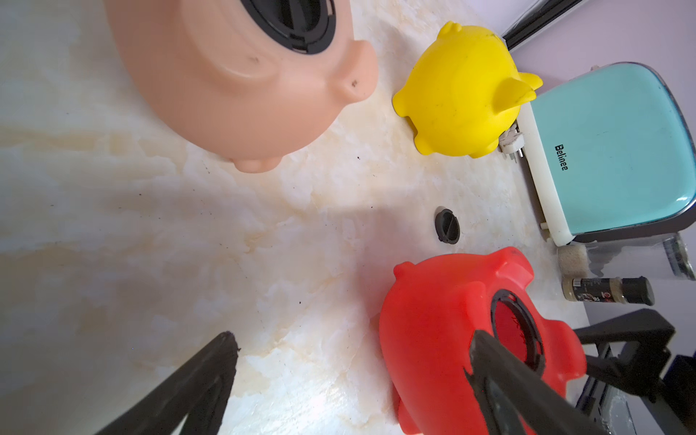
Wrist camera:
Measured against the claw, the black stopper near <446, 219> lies right.
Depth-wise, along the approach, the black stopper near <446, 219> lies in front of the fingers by 176 millimeters.
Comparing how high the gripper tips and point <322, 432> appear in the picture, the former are higher.
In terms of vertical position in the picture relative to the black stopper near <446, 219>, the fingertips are further down.
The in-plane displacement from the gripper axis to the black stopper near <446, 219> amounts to 108 millimeters to the right and 46 millimeters down.
